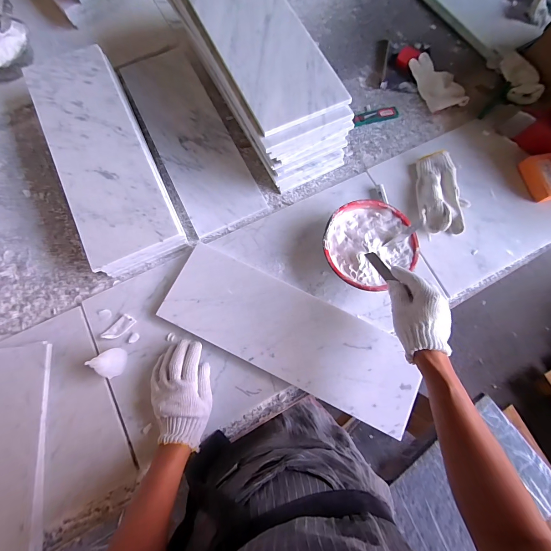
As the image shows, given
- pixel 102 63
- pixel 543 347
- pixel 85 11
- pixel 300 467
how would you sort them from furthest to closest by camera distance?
1. pixel 543 347
2. pixel 85 11
3. pixel 102 63
4. pixel 300 467

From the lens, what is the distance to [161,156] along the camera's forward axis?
0.595 m

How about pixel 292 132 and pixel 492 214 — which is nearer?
pixel 292 132

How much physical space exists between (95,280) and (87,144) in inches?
9.91

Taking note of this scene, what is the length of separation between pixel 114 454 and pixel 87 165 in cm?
49.7

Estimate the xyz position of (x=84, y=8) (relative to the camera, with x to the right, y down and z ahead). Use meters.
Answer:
(-0.441, -0.617, 0.654)

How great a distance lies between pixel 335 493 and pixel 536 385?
1.386m

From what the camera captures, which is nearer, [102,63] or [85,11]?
[102,63]

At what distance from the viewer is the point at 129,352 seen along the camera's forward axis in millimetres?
495

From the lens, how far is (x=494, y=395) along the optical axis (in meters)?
1.219

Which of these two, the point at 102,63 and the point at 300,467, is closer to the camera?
the point at 300,467

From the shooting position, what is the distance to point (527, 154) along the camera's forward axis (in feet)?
1.983

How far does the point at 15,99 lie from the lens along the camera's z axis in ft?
2.044

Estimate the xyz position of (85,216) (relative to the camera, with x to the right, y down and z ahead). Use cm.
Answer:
(-32.5, -10.0, 48.5)

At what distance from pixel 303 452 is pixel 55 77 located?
81.0cm

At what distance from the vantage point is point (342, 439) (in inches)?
20.25

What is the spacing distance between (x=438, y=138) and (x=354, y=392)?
567 mm

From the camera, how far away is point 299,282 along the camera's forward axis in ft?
1.757

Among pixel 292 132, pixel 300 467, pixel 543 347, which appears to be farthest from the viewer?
pixel 543 347

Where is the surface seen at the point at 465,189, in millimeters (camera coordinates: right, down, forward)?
(392, -177, 584)

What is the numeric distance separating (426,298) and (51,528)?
0.665 metres

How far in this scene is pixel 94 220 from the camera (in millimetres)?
484

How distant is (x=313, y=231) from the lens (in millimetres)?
558
